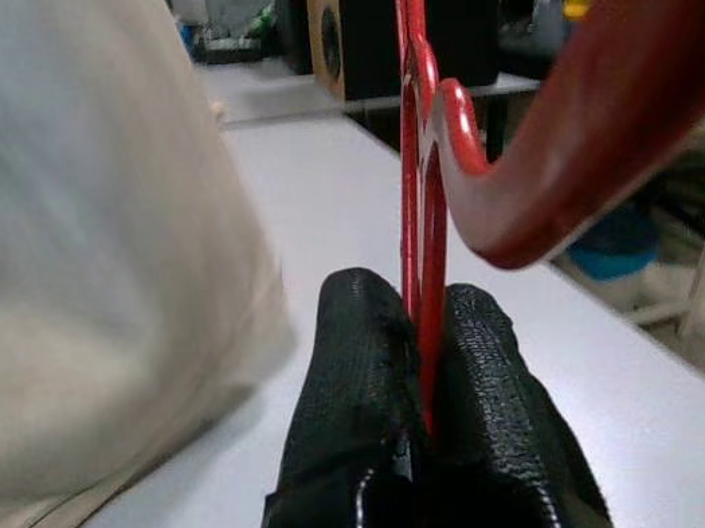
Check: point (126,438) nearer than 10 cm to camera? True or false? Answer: False.
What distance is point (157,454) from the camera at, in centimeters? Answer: Approx. 24.9 cm.
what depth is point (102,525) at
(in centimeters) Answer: Approx. 22.0 cm.
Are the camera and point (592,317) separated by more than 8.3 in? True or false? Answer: True.
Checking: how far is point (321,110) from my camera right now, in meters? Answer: Approx. 0.831 m.
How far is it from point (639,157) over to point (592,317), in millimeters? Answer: Approx. 337 mm.
